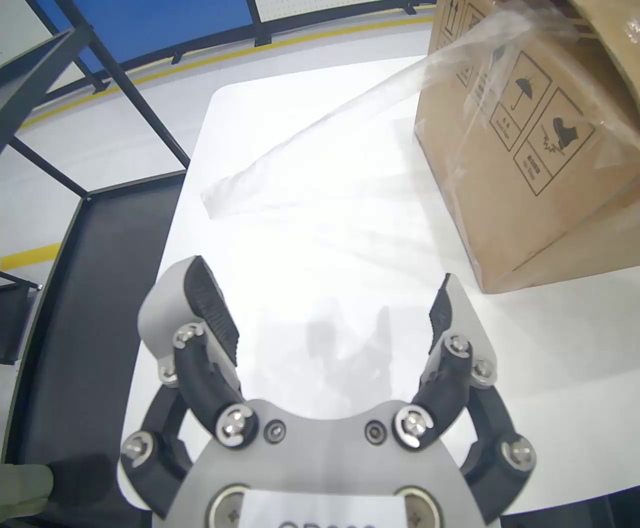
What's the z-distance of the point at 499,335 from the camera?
19.9 centimeters.
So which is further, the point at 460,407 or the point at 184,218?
The point at 184,218.
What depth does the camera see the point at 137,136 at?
146.1 centimeters.
